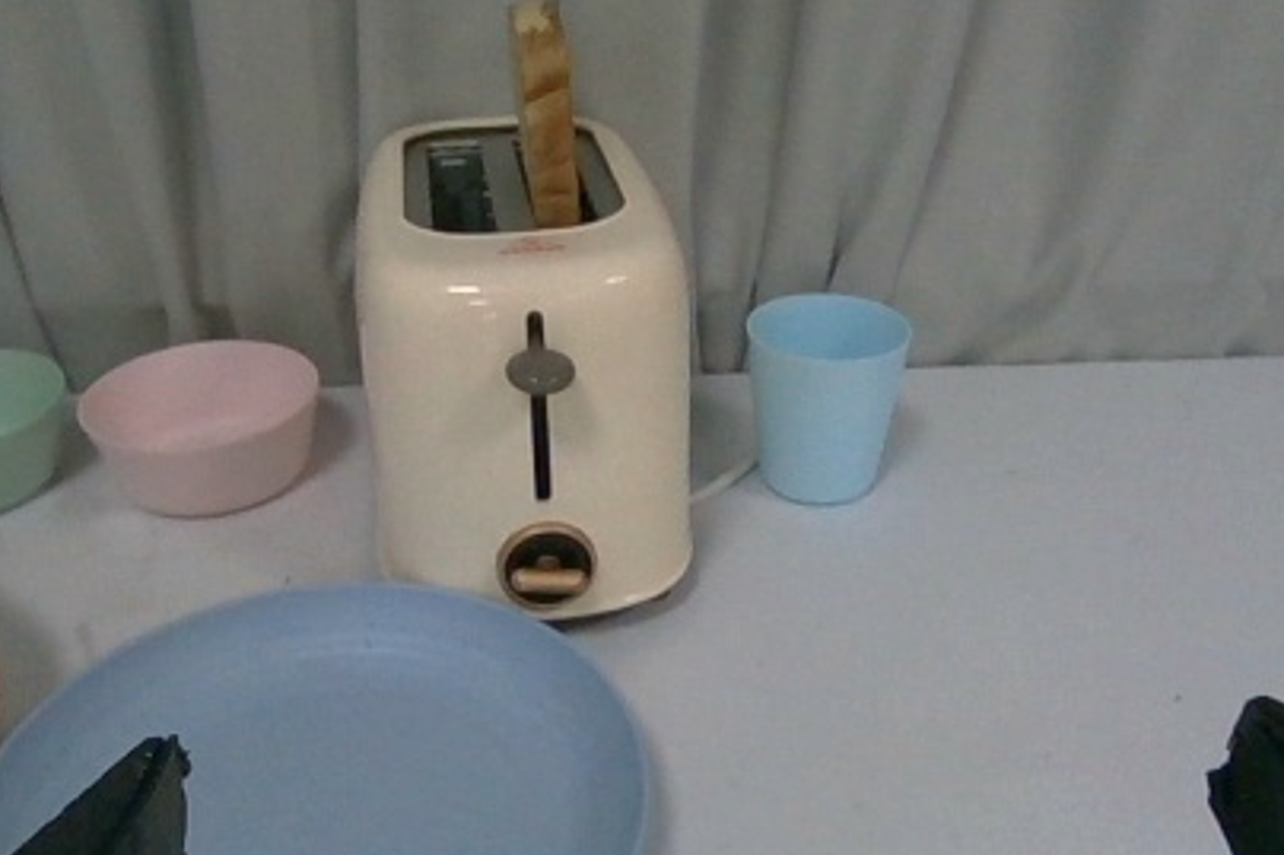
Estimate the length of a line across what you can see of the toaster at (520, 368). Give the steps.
Actual span ~ 12.7 cm
Opposite edges: (364, 370), (688, 366)
Apparent span = sqrt((688 - 364)**2 + (370 - 366)**2) = 324 px
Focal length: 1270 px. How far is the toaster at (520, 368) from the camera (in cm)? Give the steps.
Distance from the camera = focal length * actual span / apparent span = 1270 * 12.7 / 324 = 49.8 cm
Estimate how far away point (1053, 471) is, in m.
0.636
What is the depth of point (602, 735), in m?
0.454
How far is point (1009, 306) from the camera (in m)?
0.697
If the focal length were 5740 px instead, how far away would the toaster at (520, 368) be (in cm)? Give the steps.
Distance from the camera = focal length * actual span / apparent span = 5740 * 12.7 / 324 = 225.0 cm
